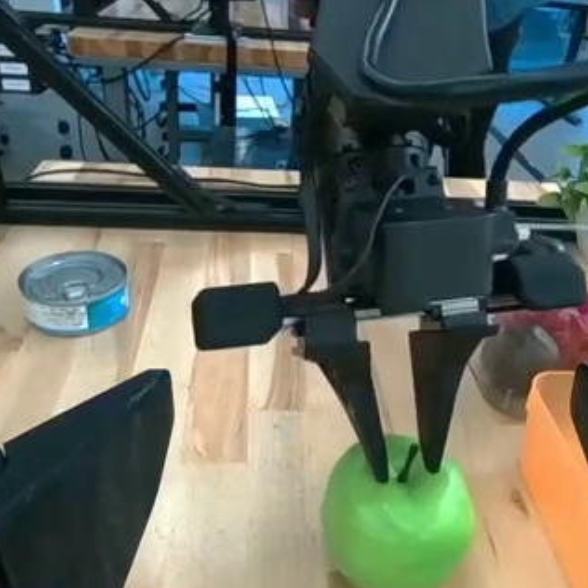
With x increasing rightward, is the step dx from the image centre to the green apple positive?
yes
Which way should the green apple slide to get farther from the centre of the photo, right or left?
right
